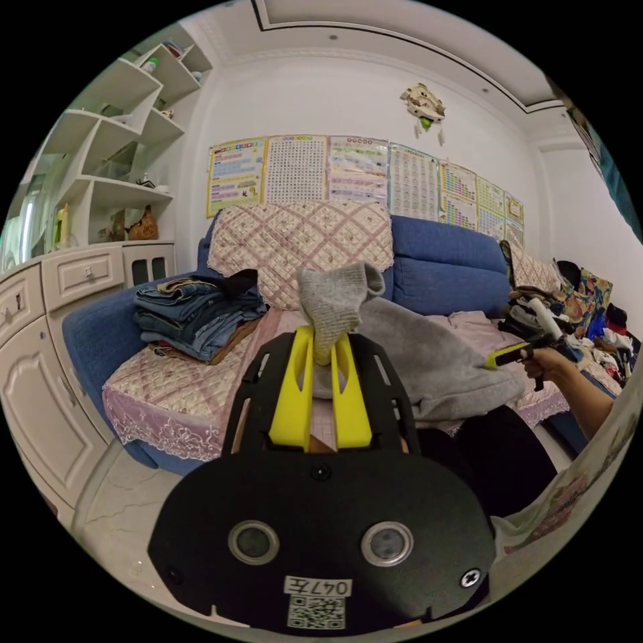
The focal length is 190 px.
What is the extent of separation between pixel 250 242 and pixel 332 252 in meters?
0.597

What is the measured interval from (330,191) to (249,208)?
32.79 inches

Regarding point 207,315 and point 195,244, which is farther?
point 195,244

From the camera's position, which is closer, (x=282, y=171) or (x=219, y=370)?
(x=219, y=370)

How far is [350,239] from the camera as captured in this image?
4.023ft

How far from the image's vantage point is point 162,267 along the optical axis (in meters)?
1.374

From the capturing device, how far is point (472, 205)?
156.1 cm

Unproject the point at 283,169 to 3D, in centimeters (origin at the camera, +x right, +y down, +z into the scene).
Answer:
(-42.1, -160.1, 147.2)

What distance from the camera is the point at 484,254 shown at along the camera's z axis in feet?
4.352

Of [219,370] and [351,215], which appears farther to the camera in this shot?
[351,215]

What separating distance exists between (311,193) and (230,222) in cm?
87.2

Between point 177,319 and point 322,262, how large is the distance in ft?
3.049

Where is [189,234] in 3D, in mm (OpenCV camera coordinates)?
(-1583, -1092, 1689)

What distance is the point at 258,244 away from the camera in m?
1.216

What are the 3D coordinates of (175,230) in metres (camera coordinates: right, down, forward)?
(-1.637, -1.072, 1.504)

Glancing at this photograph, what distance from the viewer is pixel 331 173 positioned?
1502 millimetres

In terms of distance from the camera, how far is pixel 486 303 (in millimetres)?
1308

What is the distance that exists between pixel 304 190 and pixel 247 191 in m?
0.600

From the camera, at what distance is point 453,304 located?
131.1cm

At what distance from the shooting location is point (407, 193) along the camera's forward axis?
1571 millimetres

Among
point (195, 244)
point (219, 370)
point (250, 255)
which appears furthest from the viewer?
point (195, 244)

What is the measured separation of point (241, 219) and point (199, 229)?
3.094 ft

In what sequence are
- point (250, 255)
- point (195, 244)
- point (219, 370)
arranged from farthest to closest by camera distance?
point (195, 244) → point (250, 255) → point (219, 370)
